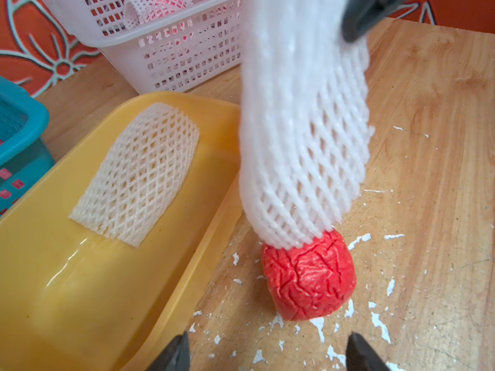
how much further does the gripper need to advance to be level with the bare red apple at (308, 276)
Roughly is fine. 0.05 meters.
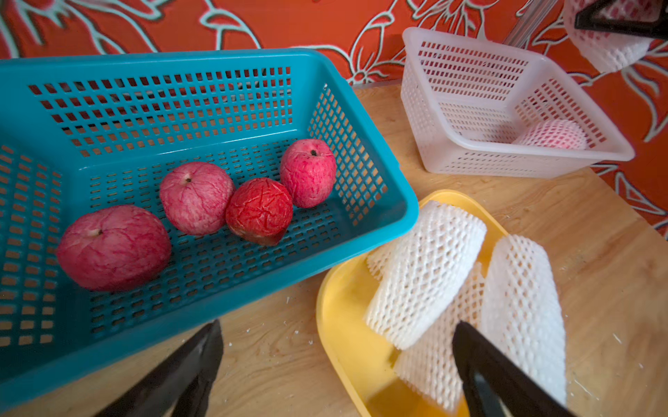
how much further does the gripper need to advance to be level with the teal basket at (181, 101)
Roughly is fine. 0.23 meters.
